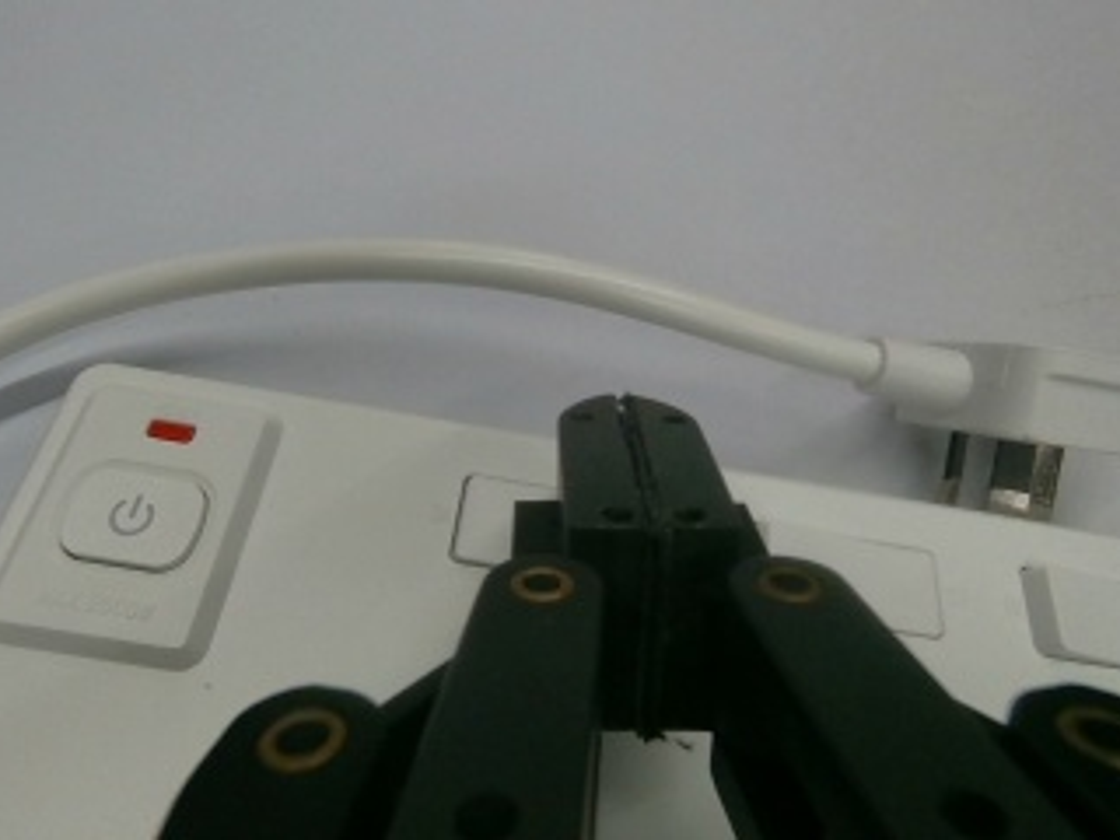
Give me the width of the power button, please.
approx. 0.018 m
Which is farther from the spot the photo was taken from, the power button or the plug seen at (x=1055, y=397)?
the plug
